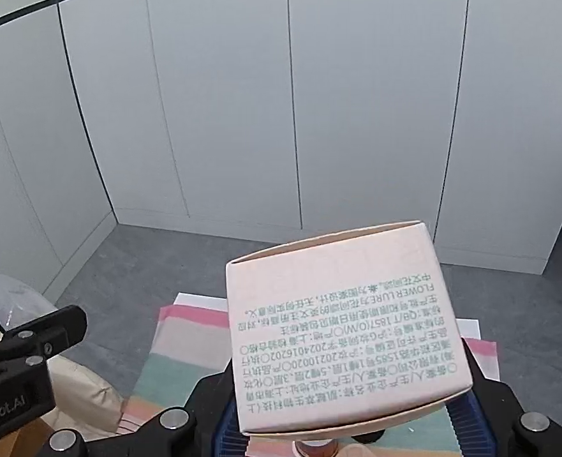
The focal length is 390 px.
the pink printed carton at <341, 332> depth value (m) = 0.080
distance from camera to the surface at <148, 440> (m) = 0.069
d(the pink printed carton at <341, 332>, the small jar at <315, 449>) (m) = 0.406
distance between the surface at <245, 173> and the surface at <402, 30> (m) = 0.702
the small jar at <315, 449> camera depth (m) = 0.409
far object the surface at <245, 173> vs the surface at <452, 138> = surface at <245, 173>
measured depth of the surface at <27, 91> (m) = 1.123
